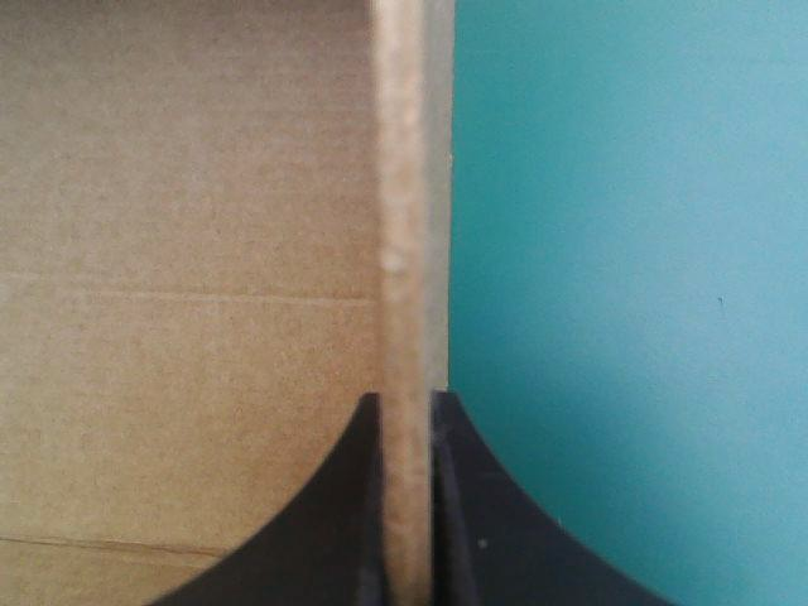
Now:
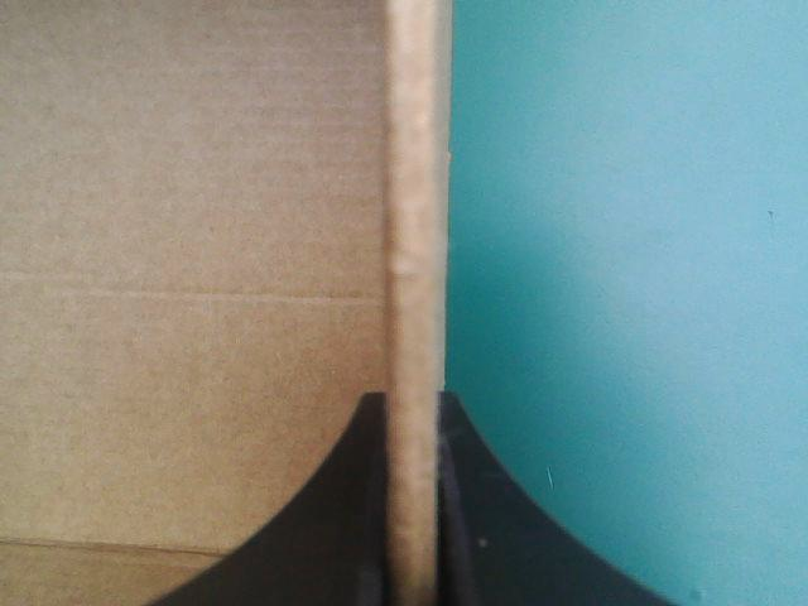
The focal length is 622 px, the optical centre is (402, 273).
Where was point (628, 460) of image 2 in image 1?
[617, 501]
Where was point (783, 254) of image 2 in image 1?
[730, 330]
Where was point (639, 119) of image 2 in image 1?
[612, 231]
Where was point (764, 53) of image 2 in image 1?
[704, 180]
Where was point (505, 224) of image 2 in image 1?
[513, 312]
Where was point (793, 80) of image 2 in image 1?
[728, 198]
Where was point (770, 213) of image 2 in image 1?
[718, 299]
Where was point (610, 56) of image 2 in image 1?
[588, 185]
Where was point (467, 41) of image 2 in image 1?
[482, 178]
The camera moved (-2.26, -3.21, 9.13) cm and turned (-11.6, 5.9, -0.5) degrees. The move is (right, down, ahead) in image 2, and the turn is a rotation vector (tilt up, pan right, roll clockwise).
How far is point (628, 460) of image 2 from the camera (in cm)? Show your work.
In image 1: (617, 501)
Lens distortion: small
Corrected for the turn = (617, 501) rotated by (11.6, -5.9, 0.5) degrees = (537, 363)
Disparity in y = 363 - 460 = -97 px
Pixels from centre = 363 - 273 = 90 px
Depth = (focal length · move down - pixels from centre · move ahead) / disparity = (622 · (-3.21) - 90 · 9.13) / (-97) = (-1996.62 - 821.7) / (-97) = -2818.32 / (-97) = 29.1 cm
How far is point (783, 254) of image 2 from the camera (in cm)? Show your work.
In image 1: (730, 330)
Lens distortion: small
Corrected for the turn = (730, 330) rotated by (11.6, -5.9, 0.5) degrees = (652, 206)
Disparity in x = 652 - 783 = -131 px
Pixels from centre = 652 - 402 = 250 px
Depth = (focal length · move right - pixels from centre · move ahead) / disparity = (622 · (-2.26) - 250 · 9.13) / (-131) = (-1405.72 - 2282.5) / (-131) = -3688.22 / (-131) = 28.2 cm
